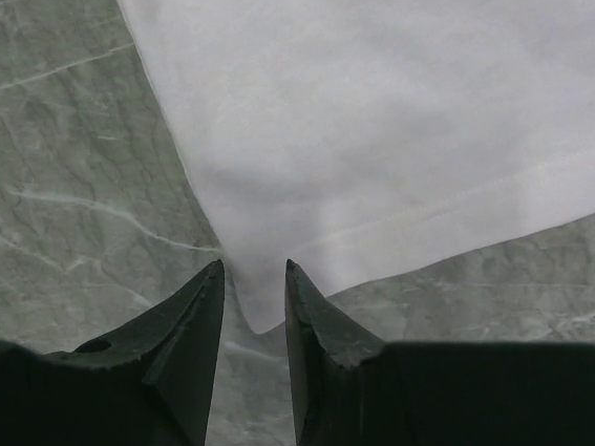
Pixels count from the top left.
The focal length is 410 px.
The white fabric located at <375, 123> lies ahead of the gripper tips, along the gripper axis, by 0.04 meters.
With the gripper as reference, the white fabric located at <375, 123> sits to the right.
